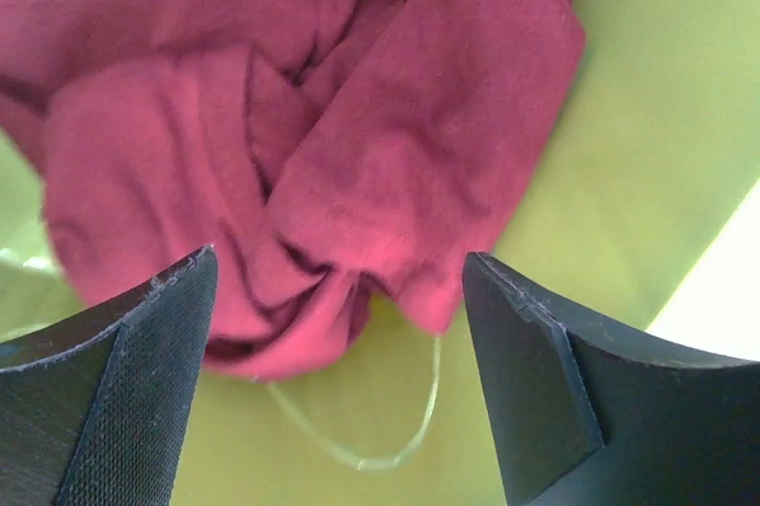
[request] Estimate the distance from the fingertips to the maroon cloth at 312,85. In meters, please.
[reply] 0.091
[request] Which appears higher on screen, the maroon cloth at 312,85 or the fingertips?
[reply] the maroon cloth at 312,85
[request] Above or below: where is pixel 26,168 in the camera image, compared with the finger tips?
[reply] above
